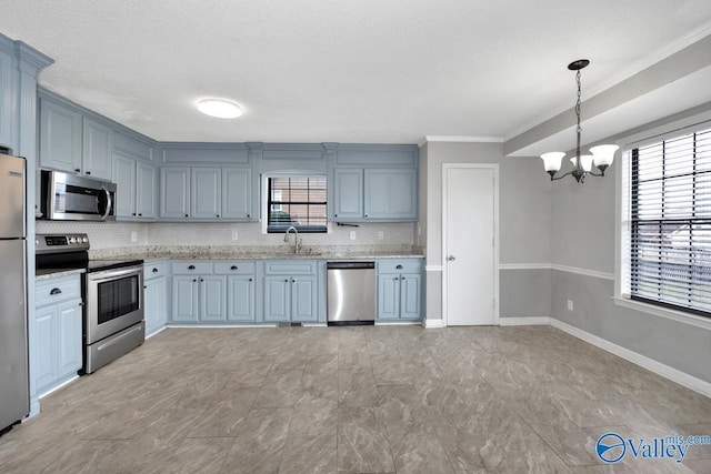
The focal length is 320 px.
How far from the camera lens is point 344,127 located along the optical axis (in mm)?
3830

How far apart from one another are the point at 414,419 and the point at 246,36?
2.78 metres

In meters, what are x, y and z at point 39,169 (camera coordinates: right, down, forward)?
(-2.72, -0.58, 2.76)

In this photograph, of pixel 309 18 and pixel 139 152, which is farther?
pixel 139 152

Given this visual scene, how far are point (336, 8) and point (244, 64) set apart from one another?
37.6 inches

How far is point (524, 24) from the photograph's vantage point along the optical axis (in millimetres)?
1944

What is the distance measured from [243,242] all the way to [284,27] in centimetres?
344

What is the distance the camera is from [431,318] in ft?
14.0

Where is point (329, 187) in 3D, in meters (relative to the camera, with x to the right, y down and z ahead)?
(-0.37, -0.72, 4.59)

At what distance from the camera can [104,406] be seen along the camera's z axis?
2369mm

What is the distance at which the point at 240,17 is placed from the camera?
188 cm

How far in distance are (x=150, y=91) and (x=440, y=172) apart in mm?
3309

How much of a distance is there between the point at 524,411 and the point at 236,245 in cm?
410

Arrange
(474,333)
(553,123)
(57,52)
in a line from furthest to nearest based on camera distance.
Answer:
(474,333) > (553,123) > (57,52)

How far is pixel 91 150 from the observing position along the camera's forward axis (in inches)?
130

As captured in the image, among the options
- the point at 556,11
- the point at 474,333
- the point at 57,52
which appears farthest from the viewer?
the point at 474,333

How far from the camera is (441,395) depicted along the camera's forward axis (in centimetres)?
252

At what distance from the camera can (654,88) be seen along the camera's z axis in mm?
2246

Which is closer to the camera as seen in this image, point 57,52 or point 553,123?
point 57,52

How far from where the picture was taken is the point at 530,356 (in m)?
3.27

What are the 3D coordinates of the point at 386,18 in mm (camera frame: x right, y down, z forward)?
(179, -1281, 1877)

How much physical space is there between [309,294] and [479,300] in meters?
2.29

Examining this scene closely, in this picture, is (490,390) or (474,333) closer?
(490,390)
